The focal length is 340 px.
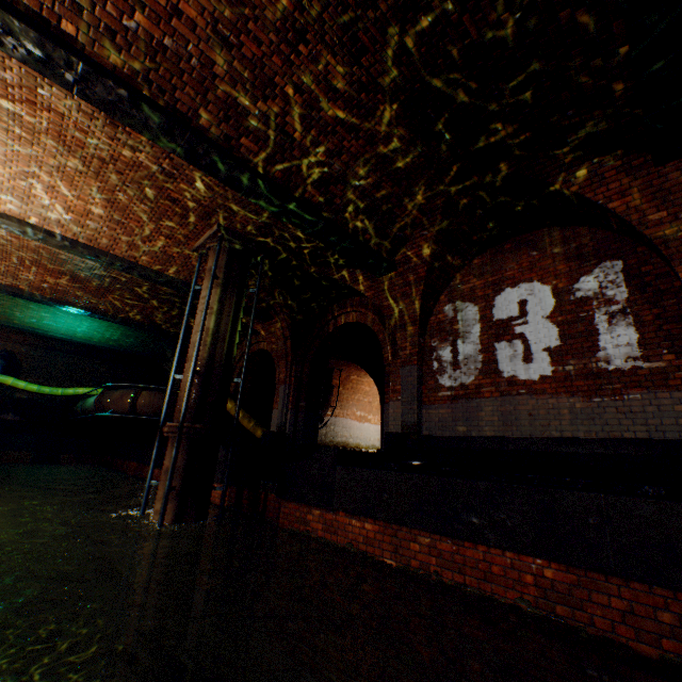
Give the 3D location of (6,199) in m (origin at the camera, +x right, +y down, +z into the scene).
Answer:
(-6.67, -2.82, 6.80)

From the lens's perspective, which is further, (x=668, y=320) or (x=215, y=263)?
(x=215, y=263)

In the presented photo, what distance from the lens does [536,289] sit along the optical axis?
6570 millimetres

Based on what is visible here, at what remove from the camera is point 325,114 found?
4820 millimetres

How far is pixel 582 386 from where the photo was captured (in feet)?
18.4

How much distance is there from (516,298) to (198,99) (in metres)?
6.31

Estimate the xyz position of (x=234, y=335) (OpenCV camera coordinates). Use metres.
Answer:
(-2.35, -0.13, 7.55)

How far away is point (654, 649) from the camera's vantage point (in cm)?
286

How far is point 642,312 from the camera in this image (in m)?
5.32

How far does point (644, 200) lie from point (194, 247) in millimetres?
8641

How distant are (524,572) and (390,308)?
5.85 metres

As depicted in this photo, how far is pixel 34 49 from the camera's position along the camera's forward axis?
152 inches

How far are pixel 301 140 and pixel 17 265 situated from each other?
1001 centimetres

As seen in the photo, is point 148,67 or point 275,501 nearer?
point 148,67

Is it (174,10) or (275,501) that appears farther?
(275,501)

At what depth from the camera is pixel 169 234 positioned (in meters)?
7.92

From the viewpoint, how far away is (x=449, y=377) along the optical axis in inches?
291

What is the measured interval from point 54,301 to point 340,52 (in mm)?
12149

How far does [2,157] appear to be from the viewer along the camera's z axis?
603cm

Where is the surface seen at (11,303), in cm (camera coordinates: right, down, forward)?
(-1256, -144, 1298)

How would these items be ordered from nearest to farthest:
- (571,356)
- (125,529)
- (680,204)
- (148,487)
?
(680,204) → (571,356) → (148,487) → (125,529)

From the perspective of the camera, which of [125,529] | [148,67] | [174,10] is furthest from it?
[125,529]

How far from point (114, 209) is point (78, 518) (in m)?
16.8
